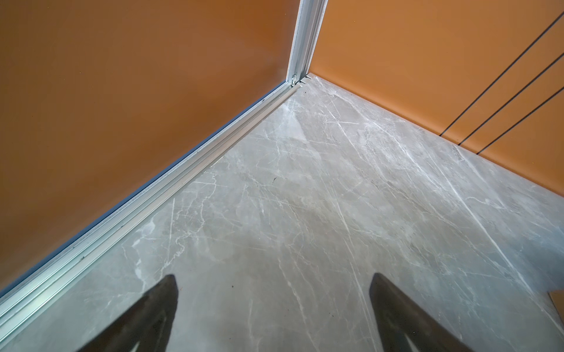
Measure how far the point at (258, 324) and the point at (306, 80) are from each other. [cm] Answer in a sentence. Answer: The point at (258, 324) and the point at (306, 80) are 43.3 centimeters apart.
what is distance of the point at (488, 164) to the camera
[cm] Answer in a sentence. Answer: The point at (488, 164) appears at a camera distance of 35.6 centimeters.
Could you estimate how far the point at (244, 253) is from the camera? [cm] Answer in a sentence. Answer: Measured from the camera, the point at (244, 253) is 20.2 centimeters away.
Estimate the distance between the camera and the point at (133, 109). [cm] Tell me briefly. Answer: The depth at the point at (133, 109) is 21.1 centimeters.
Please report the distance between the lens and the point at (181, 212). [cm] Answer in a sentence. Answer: In camera coordinates, the point at (181, 212) has a depth of 21.7 centimeters.
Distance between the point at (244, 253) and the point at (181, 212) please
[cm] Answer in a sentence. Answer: The distance separating the point at (244, 253) and the point at (181, 212) is roughly 8.2 centimeters.
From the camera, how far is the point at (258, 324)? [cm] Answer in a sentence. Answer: From the viewpoint of this photo, the point at (258, 324) is 17.0 centimeters away.
